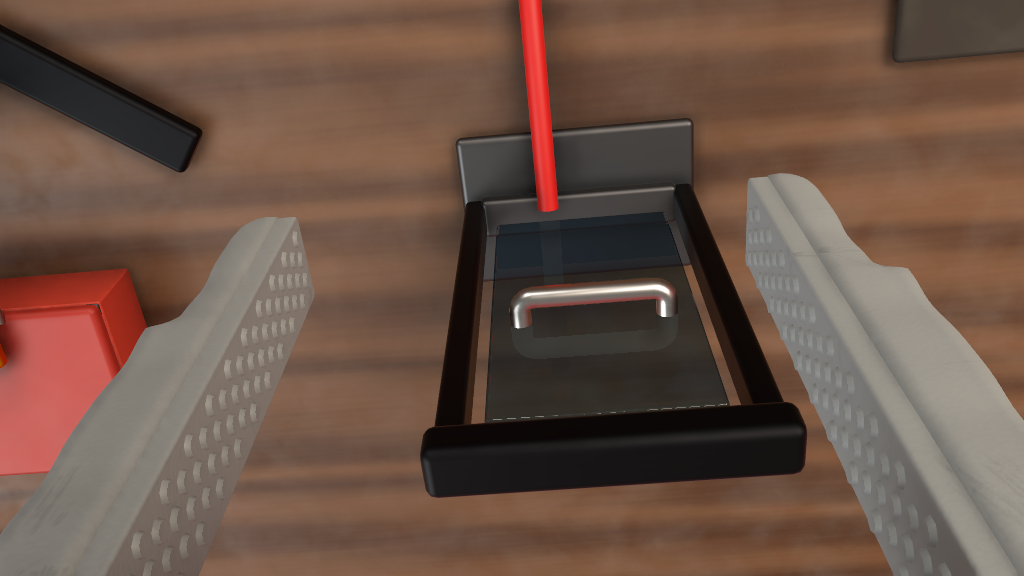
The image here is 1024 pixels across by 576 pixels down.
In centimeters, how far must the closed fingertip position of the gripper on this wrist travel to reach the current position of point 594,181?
38.4

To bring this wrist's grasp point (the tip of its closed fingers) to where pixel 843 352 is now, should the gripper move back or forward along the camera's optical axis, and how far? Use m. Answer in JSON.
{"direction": "back", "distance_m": 0.055}

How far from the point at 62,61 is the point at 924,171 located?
50.5 centimetres

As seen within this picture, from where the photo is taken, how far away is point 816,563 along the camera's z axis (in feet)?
2.299

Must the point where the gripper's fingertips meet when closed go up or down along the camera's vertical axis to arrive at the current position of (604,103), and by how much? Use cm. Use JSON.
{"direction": "up", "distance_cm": 9.8}

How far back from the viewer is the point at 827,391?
122mm

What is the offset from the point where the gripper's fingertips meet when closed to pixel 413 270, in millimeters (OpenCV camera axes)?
(-65, -2, 416)

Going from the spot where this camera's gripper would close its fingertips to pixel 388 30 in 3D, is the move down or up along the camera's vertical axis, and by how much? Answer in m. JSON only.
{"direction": "up", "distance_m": 0.135}

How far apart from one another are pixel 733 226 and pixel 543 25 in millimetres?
172

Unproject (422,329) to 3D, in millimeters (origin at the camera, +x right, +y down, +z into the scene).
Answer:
(-59, 28, 605)

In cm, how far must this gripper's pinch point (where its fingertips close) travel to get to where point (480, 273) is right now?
31.4

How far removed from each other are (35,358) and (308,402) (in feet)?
0.565

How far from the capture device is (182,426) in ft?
0.364

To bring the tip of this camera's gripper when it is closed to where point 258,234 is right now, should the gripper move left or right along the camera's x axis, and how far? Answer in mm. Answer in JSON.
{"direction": "left", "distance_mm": 46}

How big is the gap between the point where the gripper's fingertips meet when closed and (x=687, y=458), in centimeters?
19.3

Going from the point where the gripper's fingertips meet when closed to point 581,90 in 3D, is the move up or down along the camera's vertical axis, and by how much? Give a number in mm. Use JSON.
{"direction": "up", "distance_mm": 105}

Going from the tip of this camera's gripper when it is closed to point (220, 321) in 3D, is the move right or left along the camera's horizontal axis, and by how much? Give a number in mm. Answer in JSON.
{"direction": "left", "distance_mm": 45}

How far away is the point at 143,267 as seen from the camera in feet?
1.921

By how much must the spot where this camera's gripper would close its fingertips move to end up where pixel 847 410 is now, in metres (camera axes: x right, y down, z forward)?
(0.039, 0.024, -0.056)

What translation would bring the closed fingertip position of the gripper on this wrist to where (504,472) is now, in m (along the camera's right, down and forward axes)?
(-0.005, 0.078, 0.172)
